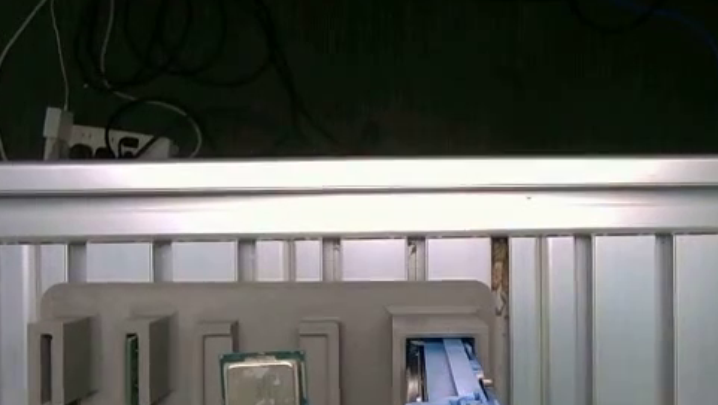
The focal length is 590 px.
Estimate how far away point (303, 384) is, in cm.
25.8
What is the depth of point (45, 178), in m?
0.272
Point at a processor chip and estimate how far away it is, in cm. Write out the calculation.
Position in the image: (263, 399)
Edges: (224, 396), (302, 392)
Size in pixels = sqrt((302 - 224)^2 + (396 - 392)^2) = 78 px
Real size: about 3.4 cm
Distance from the camera = focal length * real size / size in pixels = 590 * 3.4 / 78 = 25.7 cm
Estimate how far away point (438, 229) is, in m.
0.279
